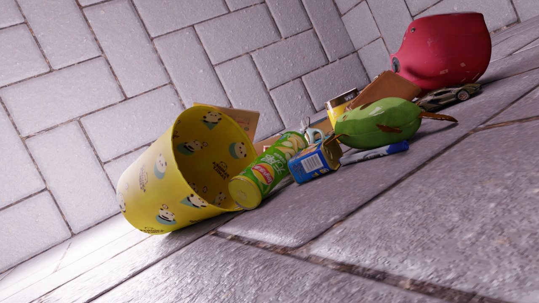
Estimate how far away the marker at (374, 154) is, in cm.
67.3
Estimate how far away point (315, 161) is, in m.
0.732
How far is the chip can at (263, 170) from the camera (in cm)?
79.7
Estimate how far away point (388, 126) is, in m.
0.668
